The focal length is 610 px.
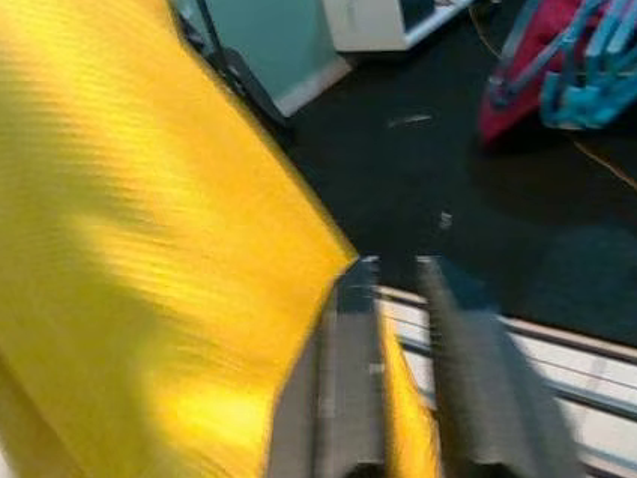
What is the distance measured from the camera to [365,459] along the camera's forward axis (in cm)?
6.9

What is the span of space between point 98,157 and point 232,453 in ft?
0.175

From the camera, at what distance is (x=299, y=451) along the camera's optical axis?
72 millimetres

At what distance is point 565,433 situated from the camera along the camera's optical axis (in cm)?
7.3

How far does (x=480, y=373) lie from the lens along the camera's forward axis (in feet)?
0.253

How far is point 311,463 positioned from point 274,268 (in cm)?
4.7

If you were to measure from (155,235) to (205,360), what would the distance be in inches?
0.87

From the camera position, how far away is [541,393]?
0.253 ft

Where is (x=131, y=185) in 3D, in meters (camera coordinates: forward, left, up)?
(0.105, 0.032, 0.009)

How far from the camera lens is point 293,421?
75mm

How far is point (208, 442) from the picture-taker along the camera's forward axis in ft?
0.317

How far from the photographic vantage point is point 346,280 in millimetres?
95

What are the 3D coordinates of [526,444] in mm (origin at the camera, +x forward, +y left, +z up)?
(69, -23, -23)

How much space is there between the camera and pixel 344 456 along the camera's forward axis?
0.227ft

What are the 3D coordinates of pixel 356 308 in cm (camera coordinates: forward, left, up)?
(8.9, -0.5, -1.0)
